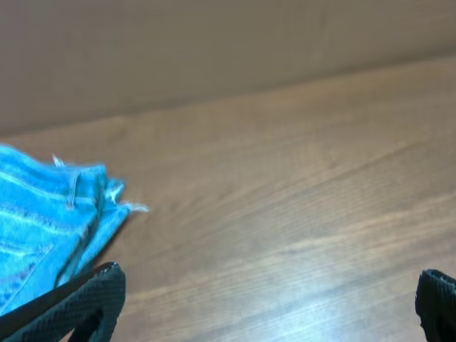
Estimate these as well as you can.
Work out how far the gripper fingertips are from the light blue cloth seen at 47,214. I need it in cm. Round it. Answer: About 41 centimetres.
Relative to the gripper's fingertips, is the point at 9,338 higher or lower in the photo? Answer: In the photo, the point at 9,338 appears lower than the gripper's fingertips.
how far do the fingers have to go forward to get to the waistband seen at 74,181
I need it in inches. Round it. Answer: About 11 inches, forward only.
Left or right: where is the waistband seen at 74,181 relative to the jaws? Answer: The answer is left.
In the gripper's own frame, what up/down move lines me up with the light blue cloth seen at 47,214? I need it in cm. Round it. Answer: It's 15 centimetres down.
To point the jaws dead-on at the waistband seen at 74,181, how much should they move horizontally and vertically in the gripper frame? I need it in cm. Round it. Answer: You'd move 26 centimetres left and 11 centimetres down.
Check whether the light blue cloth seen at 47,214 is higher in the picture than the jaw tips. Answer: Yes.
